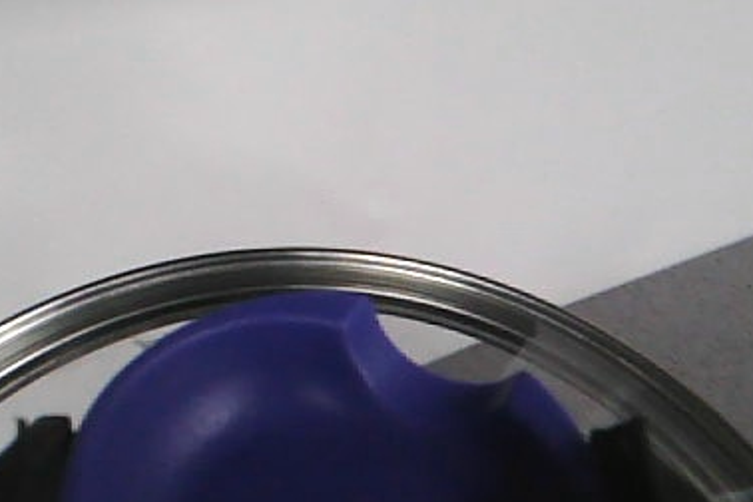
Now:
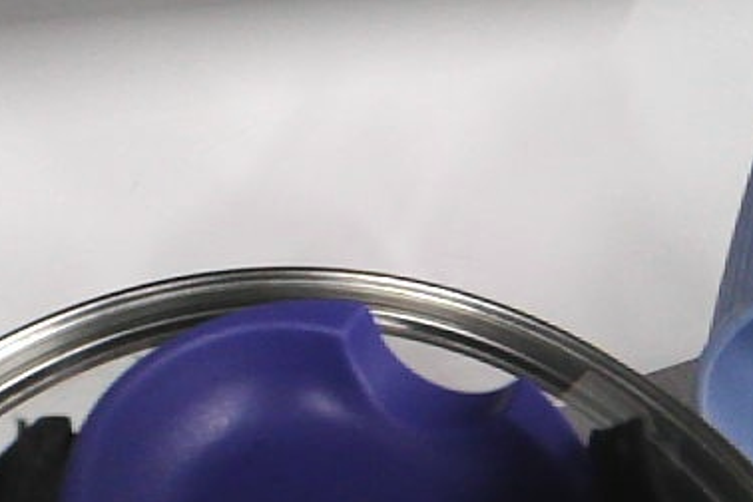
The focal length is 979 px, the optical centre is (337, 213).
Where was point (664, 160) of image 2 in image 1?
[581, 75]
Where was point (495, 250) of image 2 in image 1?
[409, 175]
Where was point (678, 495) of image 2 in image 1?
on the gripper
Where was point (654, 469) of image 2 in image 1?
on the gripper
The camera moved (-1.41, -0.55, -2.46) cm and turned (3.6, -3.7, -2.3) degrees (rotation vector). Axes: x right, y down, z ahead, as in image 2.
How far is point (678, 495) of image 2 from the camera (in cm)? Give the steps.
Match in image 1: it moves with the camera, so can't triangulate
Estimated depth ≈ 10.1 cm
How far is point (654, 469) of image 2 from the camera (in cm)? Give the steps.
Match in image 1: it moves with the camera, so can't triangulate
Estimated depth ≈ 10.8 cm
